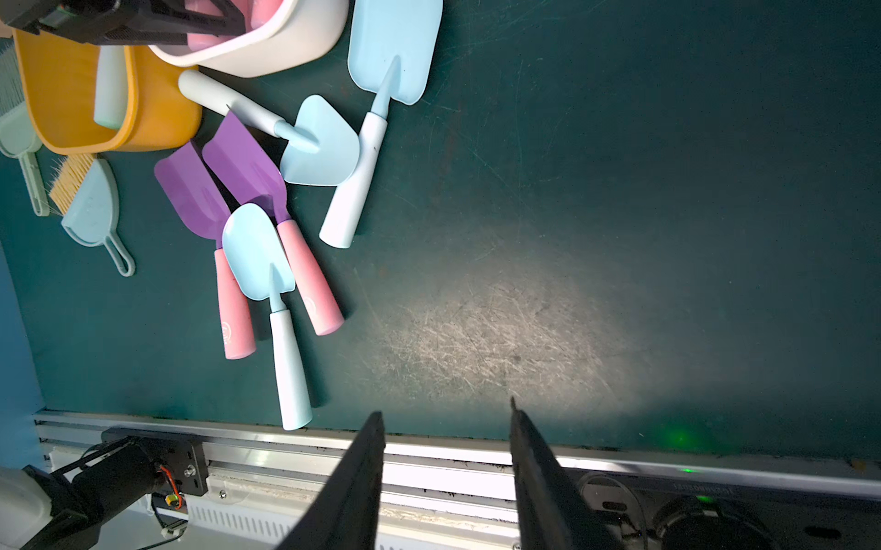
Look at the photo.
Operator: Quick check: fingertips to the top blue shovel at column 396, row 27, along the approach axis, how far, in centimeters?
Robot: 21.2 cm
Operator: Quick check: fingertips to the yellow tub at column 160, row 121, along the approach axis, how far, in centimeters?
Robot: 23.7 cm
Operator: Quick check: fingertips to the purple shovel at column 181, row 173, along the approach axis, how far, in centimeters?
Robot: 24.5 cm
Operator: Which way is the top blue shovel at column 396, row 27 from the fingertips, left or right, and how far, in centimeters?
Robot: 3.5 cm left
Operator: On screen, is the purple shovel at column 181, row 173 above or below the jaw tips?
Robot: Above
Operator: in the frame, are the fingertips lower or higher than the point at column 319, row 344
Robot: Lower
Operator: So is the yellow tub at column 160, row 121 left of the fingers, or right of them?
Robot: Left
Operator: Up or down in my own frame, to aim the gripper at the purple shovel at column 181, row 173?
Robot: Up
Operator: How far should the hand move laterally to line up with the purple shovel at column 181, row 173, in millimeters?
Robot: 260 mm left
